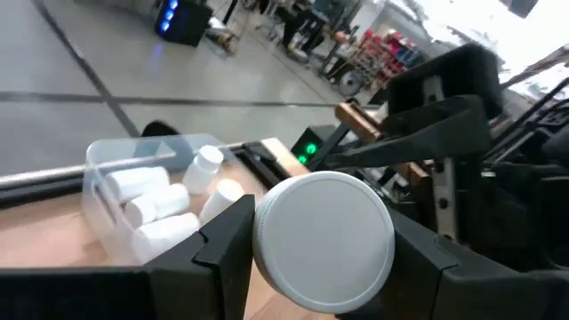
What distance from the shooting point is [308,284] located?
7.6cm

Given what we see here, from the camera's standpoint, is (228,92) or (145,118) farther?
(228,92)

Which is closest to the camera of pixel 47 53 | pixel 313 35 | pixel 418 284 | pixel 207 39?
pixel 418 284

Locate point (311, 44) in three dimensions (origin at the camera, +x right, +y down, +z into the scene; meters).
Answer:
(0.469, -2.208, 5.354)

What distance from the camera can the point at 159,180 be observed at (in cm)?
39.6

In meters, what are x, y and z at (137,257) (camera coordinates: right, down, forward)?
(-0.165, 0.105, 0.317)

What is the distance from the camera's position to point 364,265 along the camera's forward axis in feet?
0.255

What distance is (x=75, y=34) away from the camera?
7.895 ft

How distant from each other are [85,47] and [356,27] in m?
4.214

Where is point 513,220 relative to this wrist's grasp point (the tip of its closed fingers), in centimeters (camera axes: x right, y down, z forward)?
(10.7, 1.1, 3.7)

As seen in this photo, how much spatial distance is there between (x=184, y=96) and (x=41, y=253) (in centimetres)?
255.7

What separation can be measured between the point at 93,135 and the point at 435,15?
16.713 ft

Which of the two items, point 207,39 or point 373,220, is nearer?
point 373,220

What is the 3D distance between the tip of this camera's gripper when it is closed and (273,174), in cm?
52.5

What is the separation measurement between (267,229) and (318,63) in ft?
19.164

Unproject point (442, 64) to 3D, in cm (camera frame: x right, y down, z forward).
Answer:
(8.8, -5.5, 16.1)

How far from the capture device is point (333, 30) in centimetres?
511.3

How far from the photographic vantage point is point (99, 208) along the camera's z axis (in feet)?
1.045

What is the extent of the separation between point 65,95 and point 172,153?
186.0 centimetres

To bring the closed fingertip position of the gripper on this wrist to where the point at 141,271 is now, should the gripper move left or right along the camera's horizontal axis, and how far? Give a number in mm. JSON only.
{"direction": "left", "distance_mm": 27}

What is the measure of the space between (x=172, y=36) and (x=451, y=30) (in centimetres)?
415.3

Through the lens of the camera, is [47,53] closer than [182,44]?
Yes

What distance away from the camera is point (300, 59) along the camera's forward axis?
551.1 centimetres

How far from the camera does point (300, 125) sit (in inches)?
146.90

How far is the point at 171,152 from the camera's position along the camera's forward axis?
42.8 cm

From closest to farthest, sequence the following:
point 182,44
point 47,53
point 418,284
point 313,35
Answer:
point 418,284, point 47,53, point 182,44, point 313,35

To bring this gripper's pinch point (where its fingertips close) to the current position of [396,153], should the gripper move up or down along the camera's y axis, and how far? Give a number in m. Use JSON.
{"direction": "up", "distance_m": 0.024}
